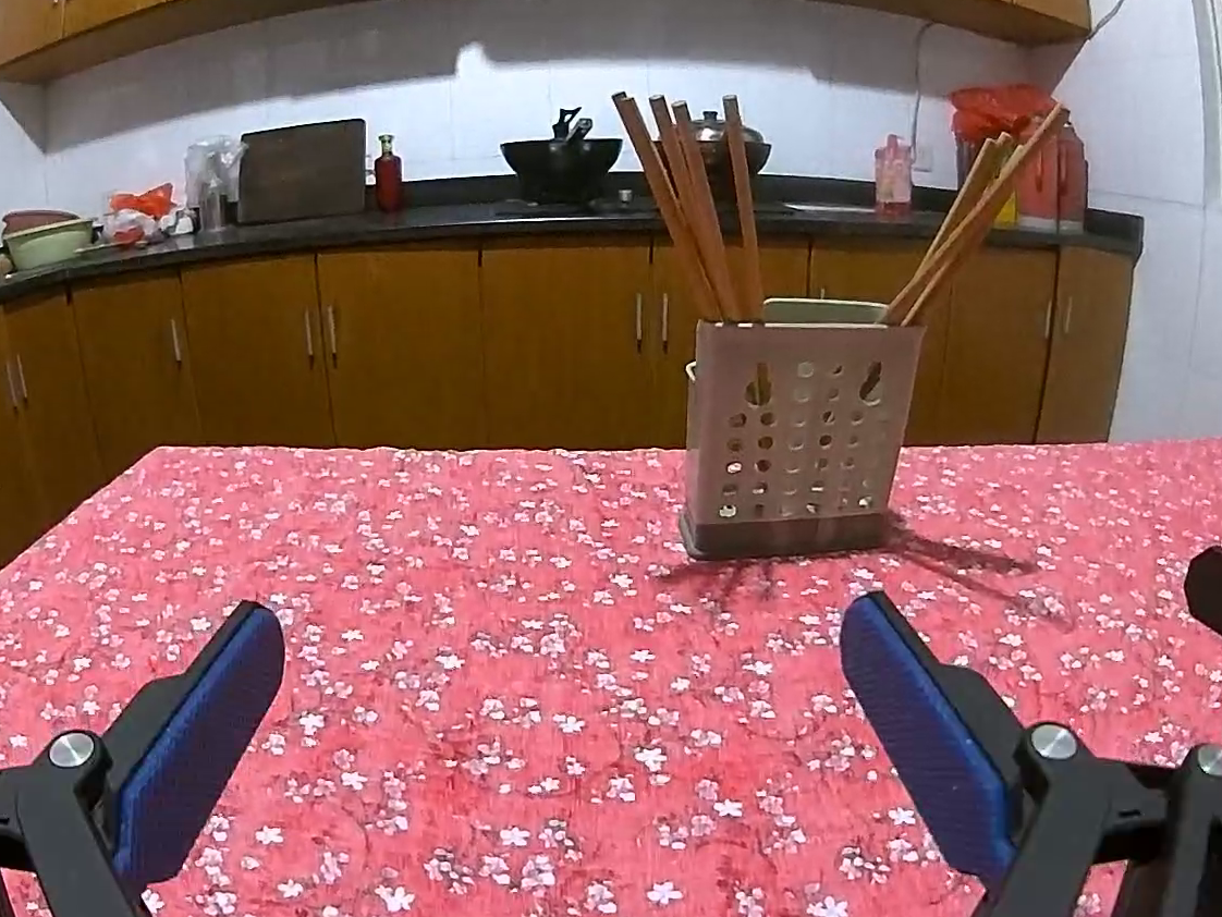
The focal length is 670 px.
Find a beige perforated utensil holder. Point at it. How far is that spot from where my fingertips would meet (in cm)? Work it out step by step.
Where the fingertips would meet: pixel (562, 585), depth ≈ 13.1 cm
Beige perforated utensil holder: pixel (797, 403), depth ≈ 35.4 cm
Forward = object depth - fingertip depth = 35.4 - 13.1 = 22.3 cm
Right of the fingertips ≈ 12.9 cm
Down from the fingertips ≈ -3.8 cm
Distance = √(forward² + right² + down²) = √(22.3² + 12.9² + (-3.8)²) = 26.0 cm
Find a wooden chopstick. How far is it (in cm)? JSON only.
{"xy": [671, 211], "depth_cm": 31.4}
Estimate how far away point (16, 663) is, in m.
0.257
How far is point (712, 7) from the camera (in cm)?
177.3
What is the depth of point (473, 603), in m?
0.351
